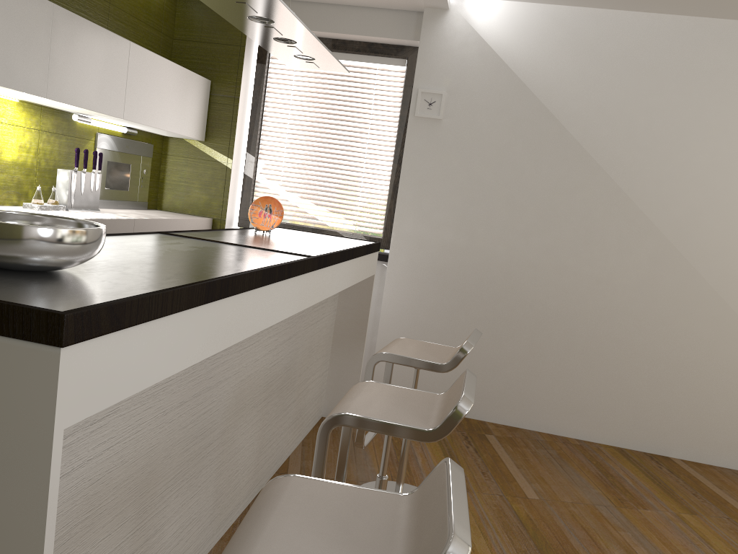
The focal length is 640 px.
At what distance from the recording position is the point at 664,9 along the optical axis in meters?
3.86

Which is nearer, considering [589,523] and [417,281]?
[589,523]

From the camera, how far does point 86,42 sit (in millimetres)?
3203

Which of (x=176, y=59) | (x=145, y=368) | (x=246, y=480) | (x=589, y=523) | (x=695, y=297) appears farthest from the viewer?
(x=176, y=59)

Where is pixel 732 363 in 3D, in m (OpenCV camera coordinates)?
(2.30, 0.55, 4.04)

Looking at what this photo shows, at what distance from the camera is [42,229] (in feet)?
4.04

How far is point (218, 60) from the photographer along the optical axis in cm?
459

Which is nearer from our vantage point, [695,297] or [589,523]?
[589,523]

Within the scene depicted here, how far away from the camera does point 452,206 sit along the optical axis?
427 centimetres

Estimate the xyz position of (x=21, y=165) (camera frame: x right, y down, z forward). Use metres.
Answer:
(-1.82, -0.59, 3.36)

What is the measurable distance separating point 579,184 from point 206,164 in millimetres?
2614

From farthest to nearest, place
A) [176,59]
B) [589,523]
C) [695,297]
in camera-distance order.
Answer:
[176,59] > [695,297] > [589,523]

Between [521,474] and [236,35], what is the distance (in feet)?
11.4

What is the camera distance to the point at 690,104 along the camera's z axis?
13.0 ft

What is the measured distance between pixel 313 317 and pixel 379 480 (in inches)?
56.0

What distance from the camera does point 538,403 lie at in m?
4.29

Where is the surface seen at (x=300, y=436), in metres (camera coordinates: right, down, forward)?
(-0.38, 0.88, 3.53)

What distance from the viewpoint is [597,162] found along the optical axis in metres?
4.08

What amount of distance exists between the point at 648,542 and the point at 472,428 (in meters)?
1.41

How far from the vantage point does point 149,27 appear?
170 inches

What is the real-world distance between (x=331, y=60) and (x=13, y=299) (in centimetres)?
221

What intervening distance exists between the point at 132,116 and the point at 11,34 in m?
1.00

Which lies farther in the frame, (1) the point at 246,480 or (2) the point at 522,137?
(2) the point at 522,137
